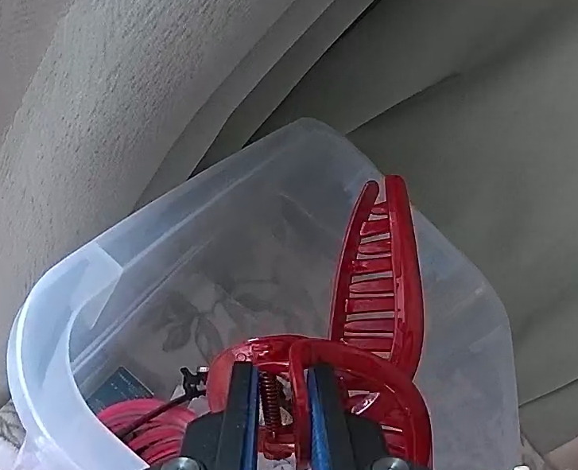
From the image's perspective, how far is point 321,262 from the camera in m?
0.381

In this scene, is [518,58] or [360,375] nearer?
[360,375]

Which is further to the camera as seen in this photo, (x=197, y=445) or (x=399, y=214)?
(x=399, y=214)

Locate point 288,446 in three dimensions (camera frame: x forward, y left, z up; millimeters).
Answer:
(116, 0, -54)

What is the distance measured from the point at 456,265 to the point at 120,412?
25.2 centimetres

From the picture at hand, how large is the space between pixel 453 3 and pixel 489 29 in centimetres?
4.0

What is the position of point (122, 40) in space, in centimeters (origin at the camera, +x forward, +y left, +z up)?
(12.6, 4.7, 5.6)

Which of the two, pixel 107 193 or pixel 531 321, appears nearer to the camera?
pixel 107 193

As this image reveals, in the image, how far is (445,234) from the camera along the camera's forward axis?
49.0 cm

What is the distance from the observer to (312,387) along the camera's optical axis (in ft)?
0.349

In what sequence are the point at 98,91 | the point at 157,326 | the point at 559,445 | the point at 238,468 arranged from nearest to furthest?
the point at 238,468 → the point at 98,91 → the point at 157,326 → the point at 559,445

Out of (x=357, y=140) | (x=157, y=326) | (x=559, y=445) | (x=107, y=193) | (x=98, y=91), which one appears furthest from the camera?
(x=559, y=445)

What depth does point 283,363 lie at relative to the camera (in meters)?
0.118

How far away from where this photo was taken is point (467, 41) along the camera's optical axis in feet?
1.326

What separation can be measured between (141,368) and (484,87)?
1.224 ft

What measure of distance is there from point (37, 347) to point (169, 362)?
0.228m

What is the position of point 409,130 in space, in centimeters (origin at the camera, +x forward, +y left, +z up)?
(46.1, -11.8, 10.2)

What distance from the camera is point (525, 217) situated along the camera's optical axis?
0.453 m

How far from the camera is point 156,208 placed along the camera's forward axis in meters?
0.173

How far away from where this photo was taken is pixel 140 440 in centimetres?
20.0

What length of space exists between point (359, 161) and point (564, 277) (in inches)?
11.94

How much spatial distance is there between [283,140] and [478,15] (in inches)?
9.73

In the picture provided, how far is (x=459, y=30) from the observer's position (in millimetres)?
401
